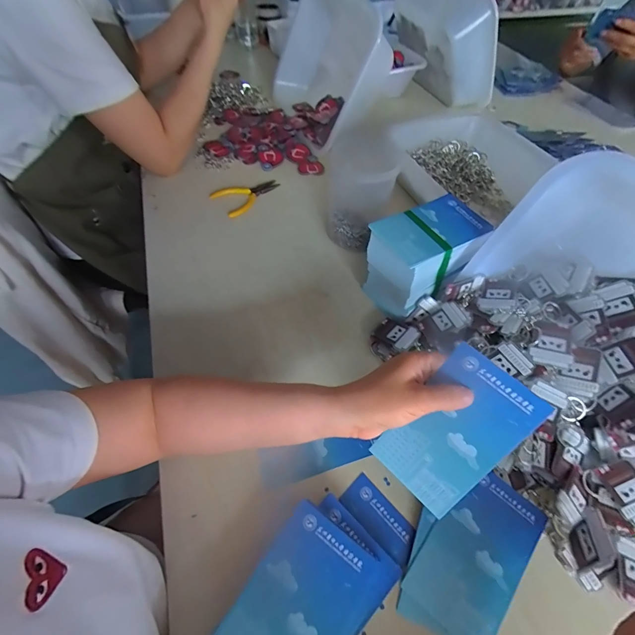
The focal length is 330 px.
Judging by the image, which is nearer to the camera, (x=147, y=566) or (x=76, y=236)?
(x=147, y=566)

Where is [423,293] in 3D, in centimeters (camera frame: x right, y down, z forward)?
(13.8, -3.1, 42.4)

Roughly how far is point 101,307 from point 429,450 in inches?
31.20

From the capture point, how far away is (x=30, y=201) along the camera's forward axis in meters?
0.603

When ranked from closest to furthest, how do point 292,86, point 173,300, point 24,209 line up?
point 173,300 < point 24,209 < point 292,86

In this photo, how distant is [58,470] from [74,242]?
0.603 meters

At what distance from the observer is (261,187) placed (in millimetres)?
604

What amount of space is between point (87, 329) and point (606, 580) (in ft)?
2.981

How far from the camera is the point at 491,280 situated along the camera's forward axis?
0.409 m

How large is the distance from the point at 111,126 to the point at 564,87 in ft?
3.741

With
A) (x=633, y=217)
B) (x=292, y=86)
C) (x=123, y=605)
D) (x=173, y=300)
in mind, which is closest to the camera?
(x=123, y=605)

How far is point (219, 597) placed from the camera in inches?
11.07

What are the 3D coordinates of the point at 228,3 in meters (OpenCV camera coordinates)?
(-0.149, -0.530, 0.550)

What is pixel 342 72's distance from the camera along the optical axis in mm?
773

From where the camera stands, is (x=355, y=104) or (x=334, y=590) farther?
(x=355, y=104)

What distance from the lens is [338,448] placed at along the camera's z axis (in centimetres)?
35.3

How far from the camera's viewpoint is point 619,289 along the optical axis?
0.351 metres

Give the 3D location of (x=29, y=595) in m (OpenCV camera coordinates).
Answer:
(-0.154, 0.149, 0.174)

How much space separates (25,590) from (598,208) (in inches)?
21.87

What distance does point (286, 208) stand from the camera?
0.576 meters

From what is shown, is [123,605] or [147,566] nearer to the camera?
[123,605]

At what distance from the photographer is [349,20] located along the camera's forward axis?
0.695 meters

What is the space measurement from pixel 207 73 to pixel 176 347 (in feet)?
1.593
